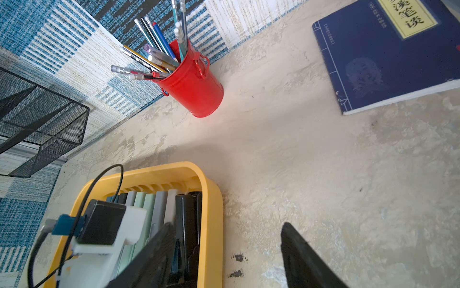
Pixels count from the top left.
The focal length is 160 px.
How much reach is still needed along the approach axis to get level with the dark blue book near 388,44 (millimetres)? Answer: 188 millimetres
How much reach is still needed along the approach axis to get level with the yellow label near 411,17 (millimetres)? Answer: 198 millimetres
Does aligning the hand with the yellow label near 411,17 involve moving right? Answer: yes
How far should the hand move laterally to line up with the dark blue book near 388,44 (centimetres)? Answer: right by 22 centimetres
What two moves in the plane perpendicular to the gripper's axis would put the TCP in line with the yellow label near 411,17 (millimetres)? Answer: right by 240 millimetres, up by 131 millimetres
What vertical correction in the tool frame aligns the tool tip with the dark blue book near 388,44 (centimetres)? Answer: up by 10 centimetres
